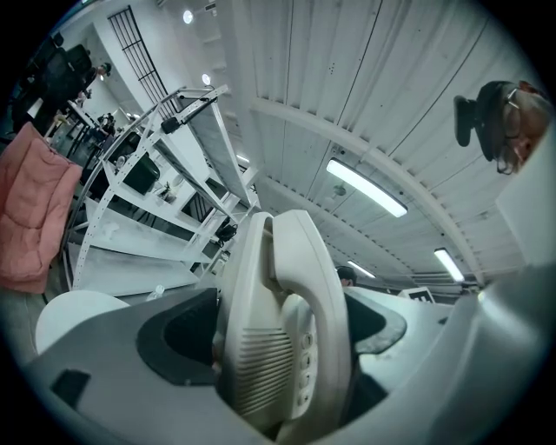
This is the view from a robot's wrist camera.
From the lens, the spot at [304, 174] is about 247.3 cm away.
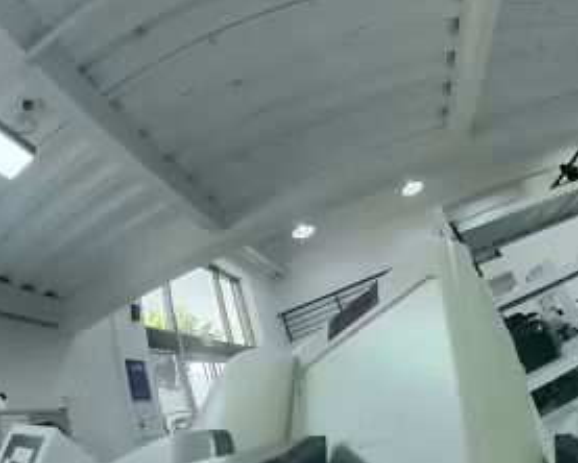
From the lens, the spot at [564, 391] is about 215.8 cm away.
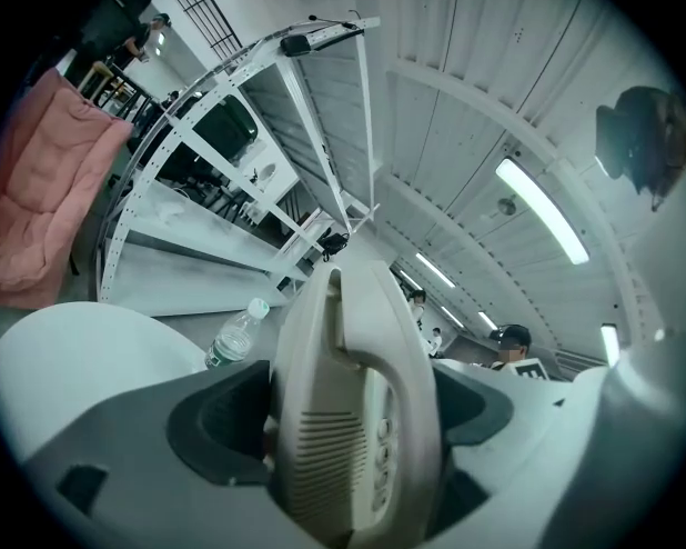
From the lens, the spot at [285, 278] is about 266.1 cm away.
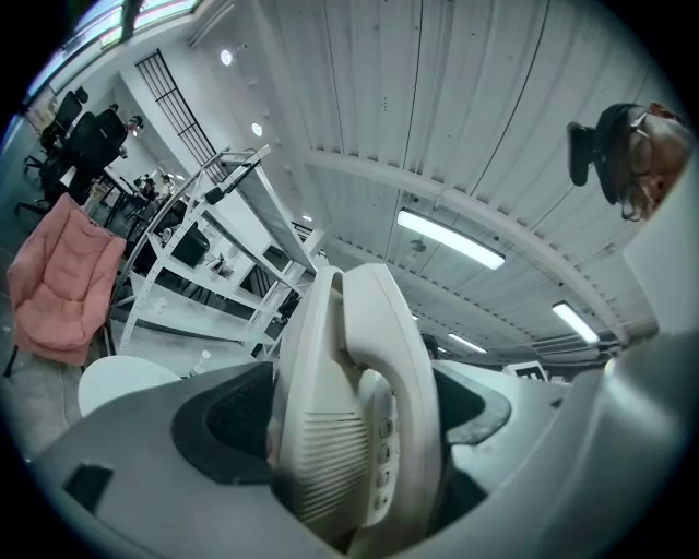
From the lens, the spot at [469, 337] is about 411.7 cm away.
